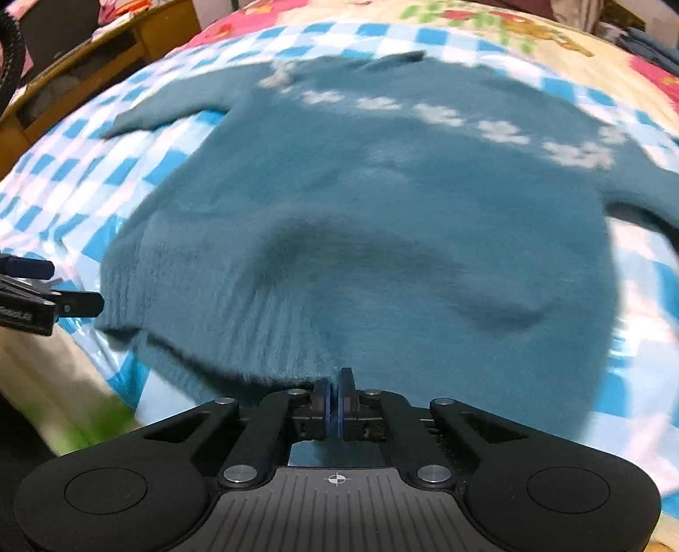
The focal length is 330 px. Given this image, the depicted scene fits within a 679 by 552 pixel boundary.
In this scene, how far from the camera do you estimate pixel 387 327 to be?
191mm

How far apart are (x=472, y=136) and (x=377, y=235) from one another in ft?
0.61

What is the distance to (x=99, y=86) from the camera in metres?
0.87

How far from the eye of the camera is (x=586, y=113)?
30.2 centimetres

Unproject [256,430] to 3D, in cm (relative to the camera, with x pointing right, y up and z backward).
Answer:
(-2.0, -3.7, -7.2)

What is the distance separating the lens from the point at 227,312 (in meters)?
0.19

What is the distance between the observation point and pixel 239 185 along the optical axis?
28.7cm

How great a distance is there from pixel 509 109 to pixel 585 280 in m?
0.24

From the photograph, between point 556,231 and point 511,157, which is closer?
point 556,231

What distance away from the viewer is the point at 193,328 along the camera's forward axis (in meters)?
0.20

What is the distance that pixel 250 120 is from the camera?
1.101 ft

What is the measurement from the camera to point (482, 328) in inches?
7.30

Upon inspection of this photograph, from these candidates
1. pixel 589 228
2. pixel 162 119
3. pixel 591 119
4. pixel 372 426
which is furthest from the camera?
pixel 162 119

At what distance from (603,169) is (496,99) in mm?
154

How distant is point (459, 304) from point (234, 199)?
204 millimetres

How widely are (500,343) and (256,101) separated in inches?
14.22

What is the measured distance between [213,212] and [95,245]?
13.7 cm

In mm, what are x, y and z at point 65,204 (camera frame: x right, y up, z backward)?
(-398, 113, -352)

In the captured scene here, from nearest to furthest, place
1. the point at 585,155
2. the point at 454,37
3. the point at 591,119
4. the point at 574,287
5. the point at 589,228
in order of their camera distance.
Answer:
the point at 574,287 < the point at 589,228 < the point at 585,155 < the point at 591,119 < the point at 454,37

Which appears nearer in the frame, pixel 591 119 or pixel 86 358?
pixel 86 358

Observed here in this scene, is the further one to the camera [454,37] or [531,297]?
[454,37]

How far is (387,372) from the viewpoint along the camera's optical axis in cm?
17.8

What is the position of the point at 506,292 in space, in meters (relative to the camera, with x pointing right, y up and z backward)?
(0.104, -0.009, -0.188)
